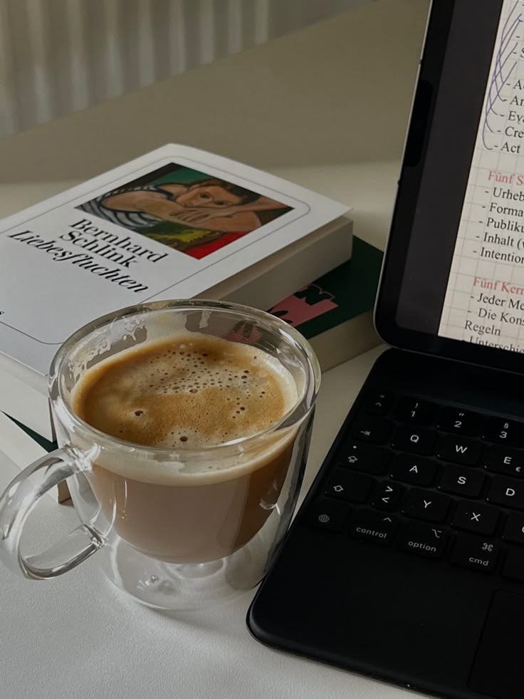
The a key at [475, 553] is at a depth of 58.0 centimetres.
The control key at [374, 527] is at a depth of 59.2 centimetres.
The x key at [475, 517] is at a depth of 59.3 centimetres.
